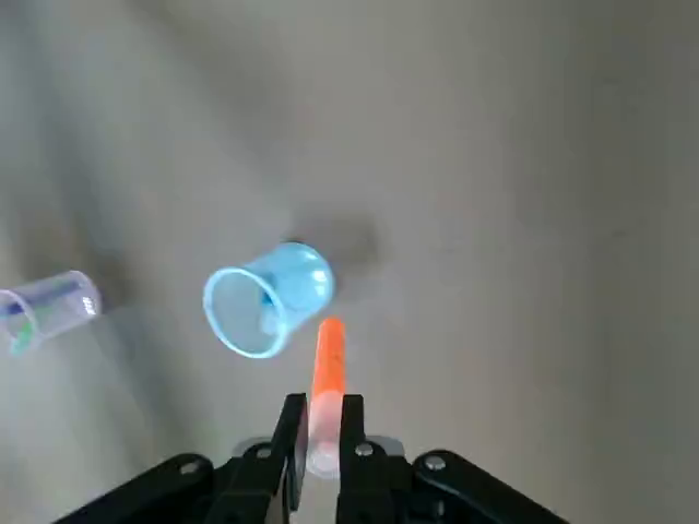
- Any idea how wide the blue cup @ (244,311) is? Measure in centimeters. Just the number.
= 7.7
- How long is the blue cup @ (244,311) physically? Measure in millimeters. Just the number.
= 130
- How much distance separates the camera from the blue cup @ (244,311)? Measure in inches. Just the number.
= 16.8
